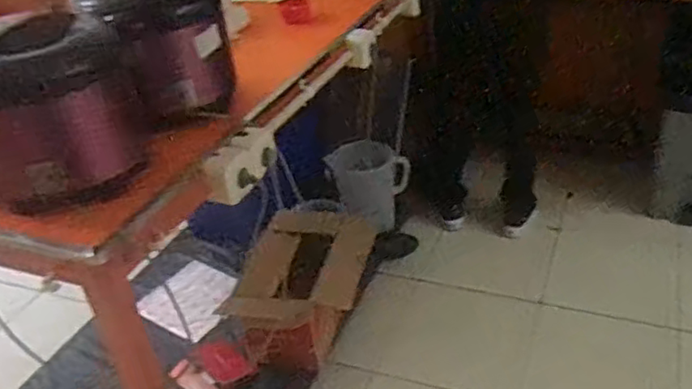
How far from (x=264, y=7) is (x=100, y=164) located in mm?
669

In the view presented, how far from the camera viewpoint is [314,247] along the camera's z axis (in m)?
1.737

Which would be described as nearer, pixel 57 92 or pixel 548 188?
pixel 57 92

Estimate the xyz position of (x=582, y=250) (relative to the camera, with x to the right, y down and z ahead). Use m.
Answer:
(0.772, 0.181, 2.028)

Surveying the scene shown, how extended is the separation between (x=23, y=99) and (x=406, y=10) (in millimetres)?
1104

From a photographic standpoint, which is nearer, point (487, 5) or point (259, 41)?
point (259, 41)

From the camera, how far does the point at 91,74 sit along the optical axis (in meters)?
1.156

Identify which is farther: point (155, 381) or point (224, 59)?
point (155, 381)

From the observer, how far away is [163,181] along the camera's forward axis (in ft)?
4.257

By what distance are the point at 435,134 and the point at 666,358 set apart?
3.222 ft

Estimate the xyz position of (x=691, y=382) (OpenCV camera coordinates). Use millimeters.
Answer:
(891, 485, 1572)

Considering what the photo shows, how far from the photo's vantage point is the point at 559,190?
6.692 feet

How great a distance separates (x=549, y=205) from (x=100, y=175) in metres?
1.427

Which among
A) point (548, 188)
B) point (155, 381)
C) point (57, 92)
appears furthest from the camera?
point (548, 188)

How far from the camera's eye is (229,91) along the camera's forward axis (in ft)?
4.107

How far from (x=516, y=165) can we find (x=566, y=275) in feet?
1.322

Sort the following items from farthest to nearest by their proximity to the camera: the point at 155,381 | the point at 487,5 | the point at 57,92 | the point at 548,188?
the point at 548,188, the point at 487,5, the point at 155,381, the point at 57,92

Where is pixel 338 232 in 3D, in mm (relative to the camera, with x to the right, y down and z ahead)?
(-19, 106, 1808)

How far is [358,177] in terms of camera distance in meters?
1.946

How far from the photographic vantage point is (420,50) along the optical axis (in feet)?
6.544

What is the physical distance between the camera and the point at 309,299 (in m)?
1.705

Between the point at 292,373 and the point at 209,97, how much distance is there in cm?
77.4

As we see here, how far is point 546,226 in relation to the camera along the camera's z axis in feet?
6.922
